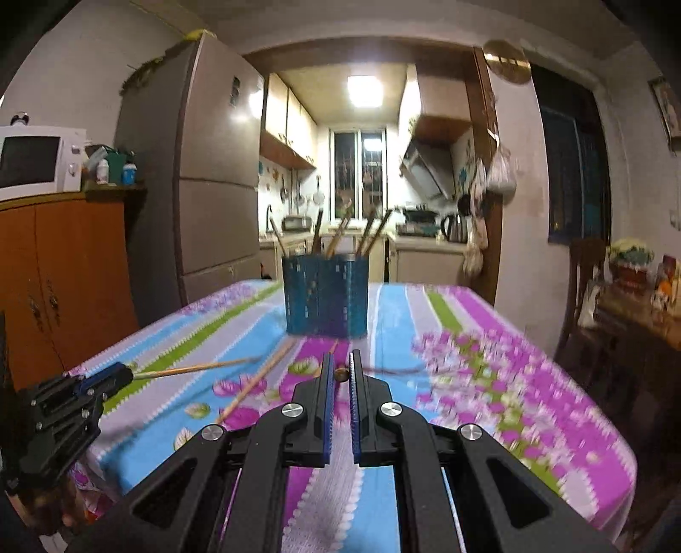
The blue utensil holder at column 325, row 296 lies at roughly 43 centimetres from the camera.
Measured from the camera, the tall refrigerator at column 204, row 170 is 84 centimetres away.
The physical width of the blue utensil holder at column 325, row 296 comes out to 14 centimetres.
Measured from the camera, the striped floral tablecloth at column 490, row 362 is 33 centimetres away.
